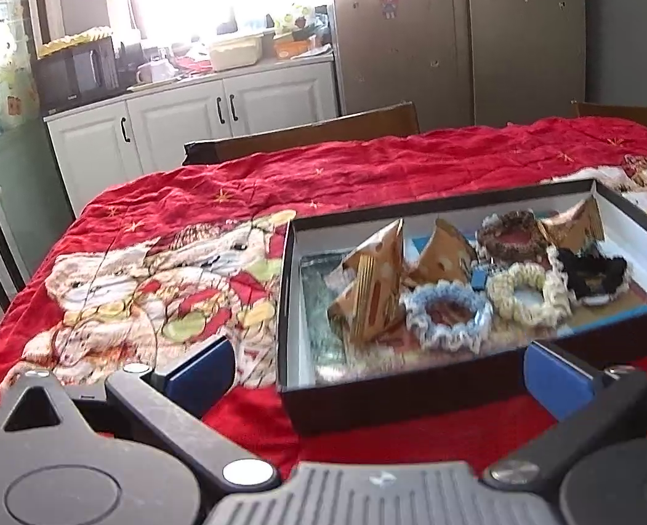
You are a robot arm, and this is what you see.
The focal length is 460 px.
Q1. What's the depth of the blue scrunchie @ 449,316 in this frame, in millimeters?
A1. 306

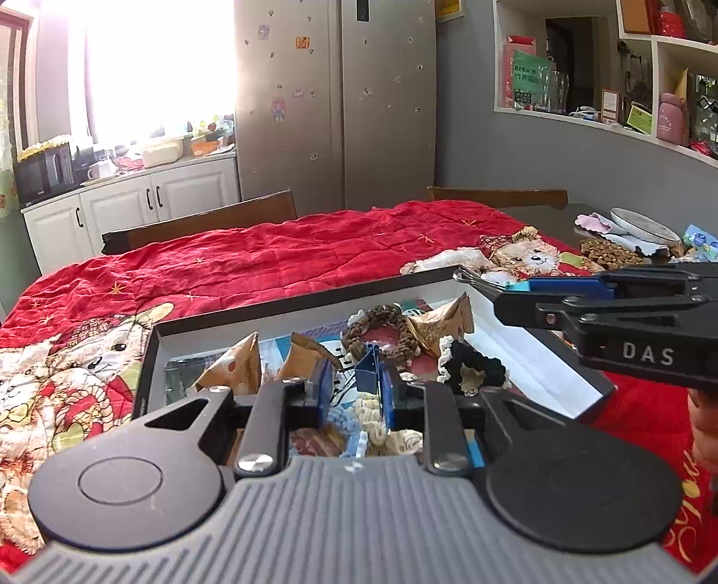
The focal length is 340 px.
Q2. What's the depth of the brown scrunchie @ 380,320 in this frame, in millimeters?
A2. 300

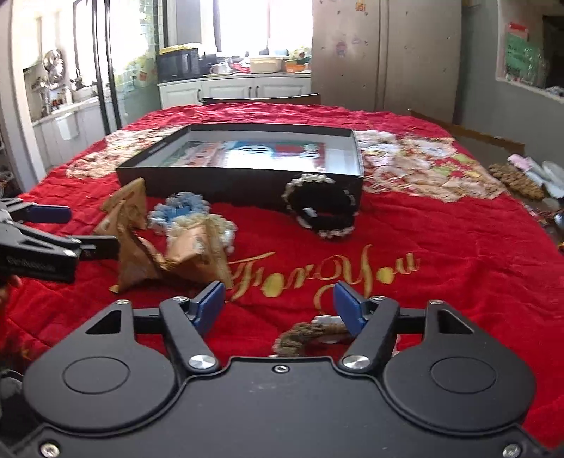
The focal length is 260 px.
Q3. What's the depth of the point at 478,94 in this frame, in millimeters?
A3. 1019

